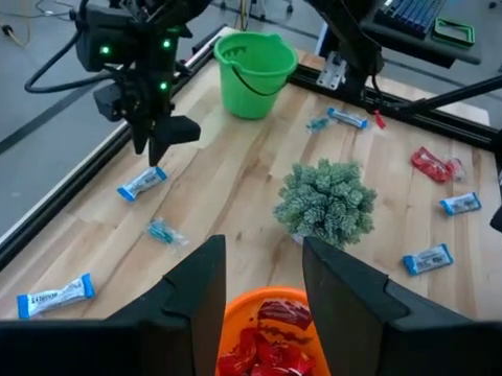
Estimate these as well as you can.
> In its own camera frame, must the tool tip rise or drop to point straight at the orange bowl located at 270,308?
1. up
2. down
2. down
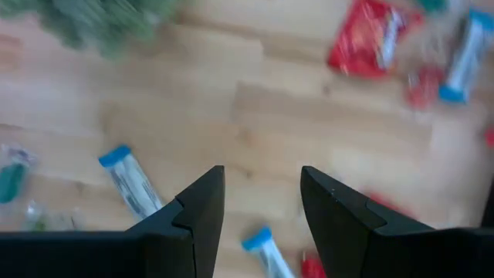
> In its own camera frame, must the tool tip rise or drop to point straight at the red packet located at 364,37?
1. up
2. down
1. up
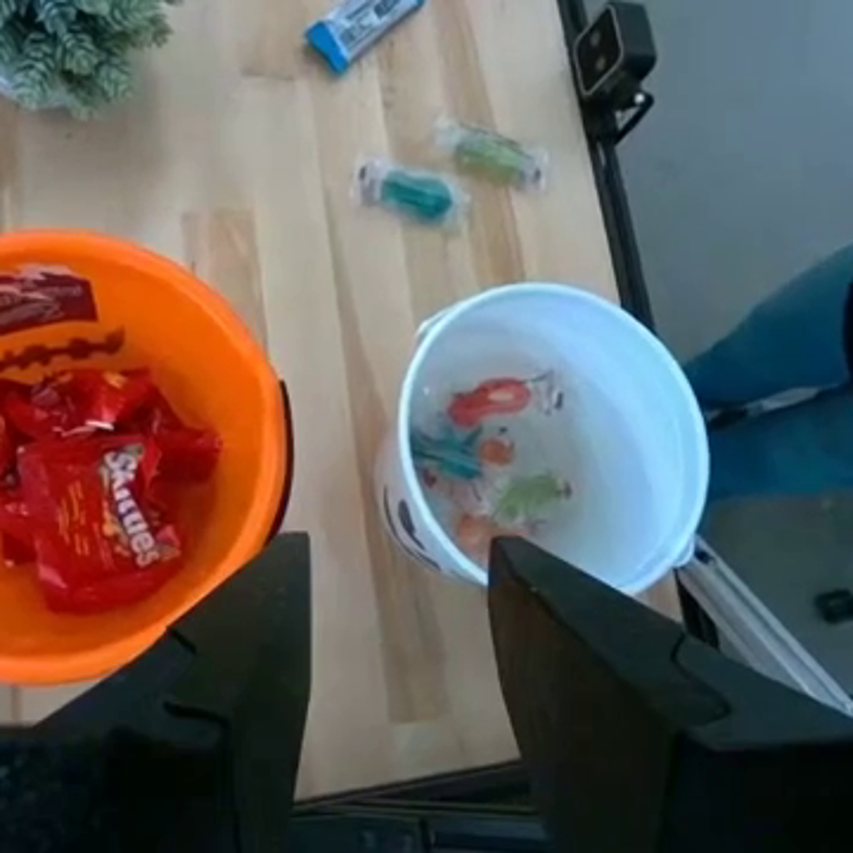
> In its own camera frame, must the tool tip rise or drop to point straight at the spiky green potted plant?
1. down
2. up
2. up
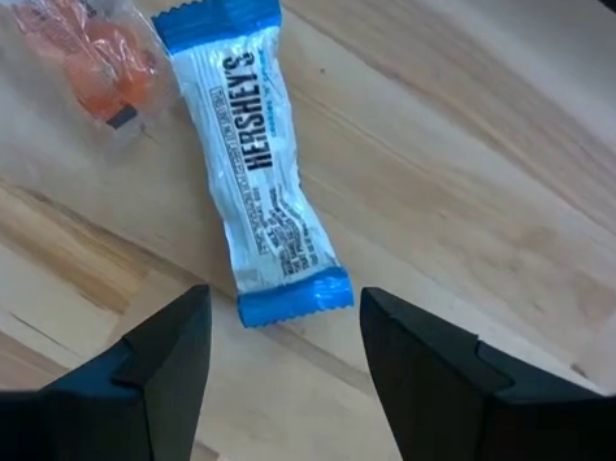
> In its own camera frame, must the tool tip rise or drop to point straight at the packet located at 217,31?
1. up
2. down
1. up
